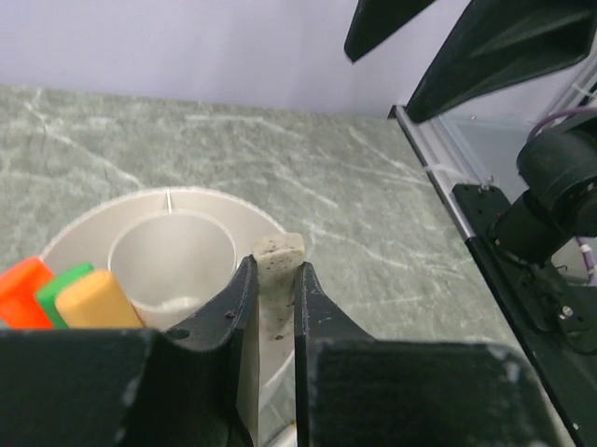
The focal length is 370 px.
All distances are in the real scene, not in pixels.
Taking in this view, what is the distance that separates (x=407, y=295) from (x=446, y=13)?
1.301 ft

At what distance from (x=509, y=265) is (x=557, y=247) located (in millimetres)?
46

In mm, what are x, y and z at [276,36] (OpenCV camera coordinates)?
(-27, -247, 474)

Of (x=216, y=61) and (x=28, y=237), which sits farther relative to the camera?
(x=216, y=61)

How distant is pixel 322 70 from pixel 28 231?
16.03 inches

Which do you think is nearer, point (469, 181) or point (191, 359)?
point (191, 359)

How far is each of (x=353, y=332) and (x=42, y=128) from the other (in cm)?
45.6

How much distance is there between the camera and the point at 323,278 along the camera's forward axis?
1.108ft

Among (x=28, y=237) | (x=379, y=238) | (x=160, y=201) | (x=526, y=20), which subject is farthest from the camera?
(x=379, y=238)

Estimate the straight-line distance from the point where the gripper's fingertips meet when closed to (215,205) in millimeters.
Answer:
121

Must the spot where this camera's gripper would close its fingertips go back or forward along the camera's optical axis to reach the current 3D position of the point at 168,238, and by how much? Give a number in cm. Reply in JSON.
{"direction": "forward", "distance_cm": 5.9}

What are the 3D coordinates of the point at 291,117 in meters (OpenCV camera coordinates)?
(-0.008, -0.151, 0.511)

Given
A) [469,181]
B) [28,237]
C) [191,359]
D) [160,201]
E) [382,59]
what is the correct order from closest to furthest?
[191,359] < [160,201] < [28,237] < [469,181] < [382,59]

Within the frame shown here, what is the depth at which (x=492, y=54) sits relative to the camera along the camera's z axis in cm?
16.0

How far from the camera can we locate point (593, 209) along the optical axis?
0.969ft

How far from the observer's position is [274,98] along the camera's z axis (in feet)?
1.748

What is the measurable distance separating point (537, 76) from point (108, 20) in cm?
46.0

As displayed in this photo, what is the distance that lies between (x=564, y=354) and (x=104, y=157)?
1.614 ft

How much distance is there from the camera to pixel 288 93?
533 mm

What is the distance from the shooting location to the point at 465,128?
0.578 m

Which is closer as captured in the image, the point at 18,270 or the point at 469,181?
the point at 18,270

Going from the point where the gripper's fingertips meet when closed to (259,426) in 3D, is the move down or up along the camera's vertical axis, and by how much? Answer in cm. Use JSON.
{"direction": "down", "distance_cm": 11.9}

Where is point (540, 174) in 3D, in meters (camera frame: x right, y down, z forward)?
(0.217, -0.046, 0.322)

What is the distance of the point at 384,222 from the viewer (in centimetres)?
40.4

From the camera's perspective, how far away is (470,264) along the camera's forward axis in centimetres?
38.6

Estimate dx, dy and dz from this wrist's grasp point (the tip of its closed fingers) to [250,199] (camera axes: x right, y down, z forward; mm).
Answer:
(-44, -45, 239)

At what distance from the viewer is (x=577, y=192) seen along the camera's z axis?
0.298 meters
